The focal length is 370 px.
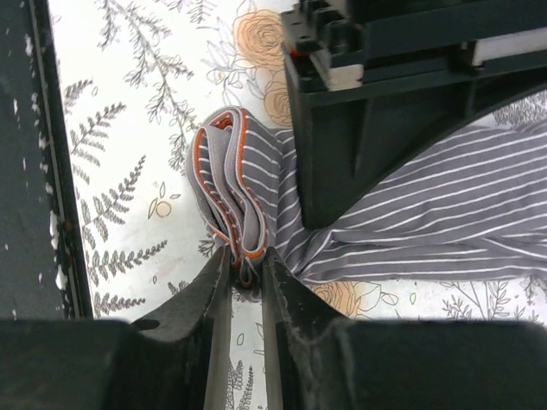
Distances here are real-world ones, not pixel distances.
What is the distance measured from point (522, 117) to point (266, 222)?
0.21m

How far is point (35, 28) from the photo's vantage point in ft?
0.58

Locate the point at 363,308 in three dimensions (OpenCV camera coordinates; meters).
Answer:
(0.047, 0.054, 0.197)

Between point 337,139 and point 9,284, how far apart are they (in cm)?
14.8

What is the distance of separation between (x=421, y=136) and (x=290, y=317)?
0.10 m

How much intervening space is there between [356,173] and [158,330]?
11.6 centimetres

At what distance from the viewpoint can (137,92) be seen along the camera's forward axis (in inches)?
7.30

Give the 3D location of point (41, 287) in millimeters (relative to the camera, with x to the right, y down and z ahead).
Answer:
(-99, 35, 152)

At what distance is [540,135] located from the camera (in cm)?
22.6

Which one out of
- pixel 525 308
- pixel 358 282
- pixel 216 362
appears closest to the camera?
pixel 216 362

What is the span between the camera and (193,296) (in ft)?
0.31

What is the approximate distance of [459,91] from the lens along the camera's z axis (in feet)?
0.46

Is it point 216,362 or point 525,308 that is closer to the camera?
point 216,362

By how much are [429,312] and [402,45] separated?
154mm

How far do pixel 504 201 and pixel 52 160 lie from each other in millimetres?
237

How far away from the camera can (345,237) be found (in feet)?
0.63

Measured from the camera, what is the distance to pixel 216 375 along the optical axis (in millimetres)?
77

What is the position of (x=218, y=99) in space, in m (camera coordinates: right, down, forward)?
(-0.030, -0.056, 0.198)

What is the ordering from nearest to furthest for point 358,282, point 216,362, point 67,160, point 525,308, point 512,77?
1. point 216,362
2. point 512,77
3. point 67,160
4. point 358,282
5. point 525,308

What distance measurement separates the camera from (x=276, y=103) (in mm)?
209

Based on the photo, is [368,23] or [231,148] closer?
[368,23]

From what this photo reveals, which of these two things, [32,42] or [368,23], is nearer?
[368,23]

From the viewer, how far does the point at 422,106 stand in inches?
5.71
